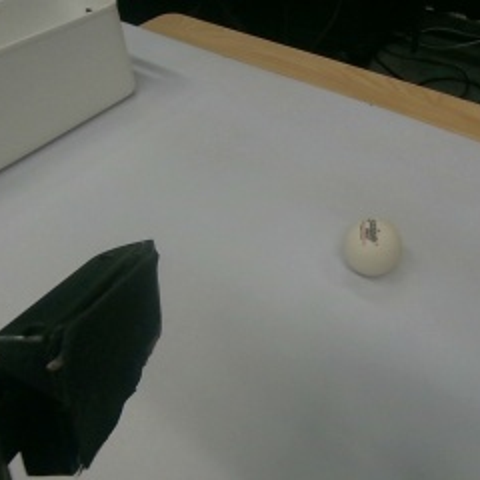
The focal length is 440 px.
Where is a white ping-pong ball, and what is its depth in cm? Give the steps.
Pixel: (371, 241)
Edges: (345, 247), (401, 247)
Apparent size = 401 - 345 = 56 px
Actual size: about 3.6 cm
Distance = focal length * actual size / apparent size = 440 * 3.6 / 56 = 28.3 cm
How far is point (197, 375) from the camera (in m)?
0.261
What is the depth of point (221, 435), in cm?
23.9
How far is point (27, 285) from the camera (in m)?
0.305
